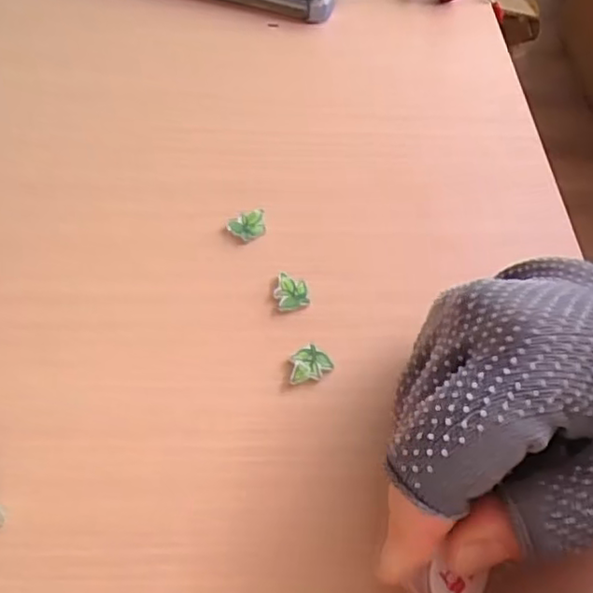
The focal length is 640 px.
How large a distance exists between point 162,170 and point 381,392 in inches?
5.57

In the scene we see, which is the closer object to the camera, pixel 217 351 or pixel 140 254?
pixel 217 351

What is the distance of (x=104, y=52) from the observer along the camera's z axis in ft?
1.111

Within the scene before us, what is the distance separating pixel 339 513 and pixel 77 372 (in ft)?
0.339

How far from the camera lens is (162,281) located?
0.254m

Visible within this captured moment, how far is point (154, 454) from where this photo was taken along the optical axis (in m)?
0.214

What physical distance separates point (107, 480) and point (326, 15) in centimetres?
27.4

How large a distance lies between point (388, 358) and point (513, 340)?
0.268 feet

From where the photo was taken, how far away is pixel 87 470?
0.685 feet

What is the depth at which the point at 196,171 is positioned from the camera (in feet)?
0.954

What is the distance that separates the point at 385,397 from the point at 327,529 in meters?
0.051

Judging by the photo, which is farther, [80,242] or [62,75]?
[62,75]

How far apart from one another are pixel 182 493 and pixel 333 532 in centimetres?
5.0

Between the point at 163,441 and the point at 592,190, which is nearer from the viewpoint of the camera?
the point at 163,441

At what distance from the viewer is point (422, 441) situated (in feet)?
0.521

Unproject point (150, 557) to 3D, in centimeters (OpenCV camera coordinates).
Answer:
(-4.4, 7.9, 19.6)

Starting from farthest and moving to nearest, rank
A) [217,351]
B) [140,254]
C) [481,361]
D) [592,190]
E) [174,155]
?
[592,190], [174,155], [140,254], [217,351], [481,361]

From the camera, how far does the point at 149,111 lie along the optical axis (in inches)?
12.31

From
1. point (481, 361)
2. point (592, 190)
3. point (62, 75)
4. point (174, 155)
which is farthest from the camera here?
point (592, 190)

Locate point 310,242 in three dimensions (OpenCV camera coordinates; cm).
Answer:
(0.6, -2.3, 26.9)

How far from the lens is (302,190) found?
11.27 inches

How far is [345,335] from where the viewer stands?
9.62 inches

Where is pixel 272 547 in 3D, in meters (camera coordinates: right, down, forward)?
(-0.007, 0.077, 0.198)
